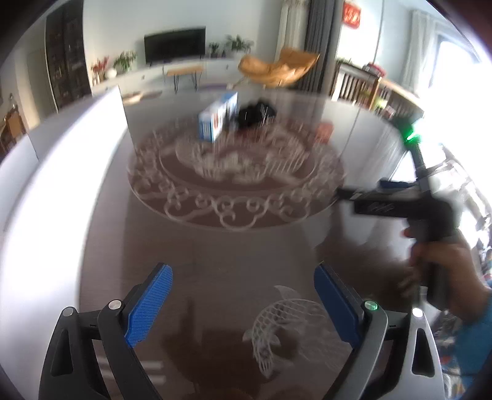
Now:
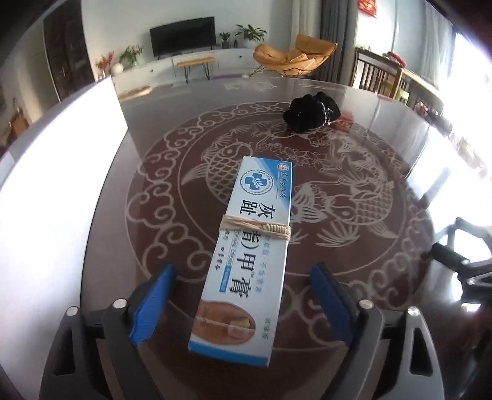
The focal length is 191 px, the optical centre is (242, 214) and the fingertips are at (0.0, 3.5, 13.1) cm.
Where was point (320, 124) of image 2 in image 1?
[261, 123]
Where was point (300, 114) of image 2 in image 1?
[246, 114]
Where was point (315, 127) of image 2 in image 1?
[257, 126]
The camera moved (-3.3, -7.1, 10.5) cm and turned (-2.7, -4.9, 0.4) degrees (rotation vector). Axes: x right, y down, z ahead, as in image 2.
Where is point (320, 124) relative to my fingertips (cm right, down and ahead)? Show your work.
Same point in image 1: (261, 123)
Lens distortion: too large to triangulate
Depth ≈ 19.9 cm
Right of the camera ≈ 9.6 cm
Down from the camera ≈ -11.0 cm
From the fingertips = (right, down, depth) - fingertips = (9.6, -11.0, 19.9) - (0.0, 3.5, 13.1) = (9.6, -14.5, 6.8) cm
Between the fingers? no
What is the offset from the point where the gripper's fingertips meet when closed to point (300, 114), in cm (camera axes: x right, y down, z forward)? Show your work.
Same point in image 1: (246, 114)
Lens distortion: too large to triangulate
Depth ≈ 19.2 cm
Right of the camera ≈ 6.8 cm
Down from the camera ≈ -11.7 cm
From the fingertips = (right, down, depth) - fingertips = (6.8, -11.7, 19.2) - (0.0, 3.5, 13.1) = (6.8, -15.2, 6.1) cm
Between the fingers? no
